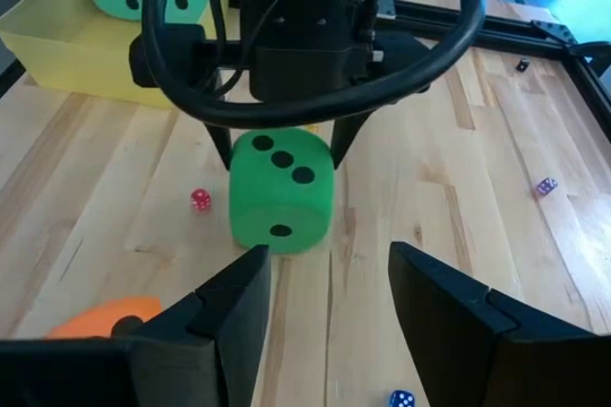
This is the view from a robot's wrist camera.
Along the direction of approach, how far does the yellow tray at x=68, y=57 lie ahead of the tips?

29.4 cm

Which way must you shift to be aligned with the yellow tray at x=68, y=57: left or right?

left

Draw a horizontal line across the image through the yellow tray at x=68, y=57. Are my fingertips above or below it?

below

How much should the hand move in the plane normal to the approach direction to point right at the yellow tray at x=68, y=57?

left: 24.4 cm and up: 6.4 cm

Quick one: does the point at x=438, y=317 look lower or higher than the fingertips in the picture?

lower

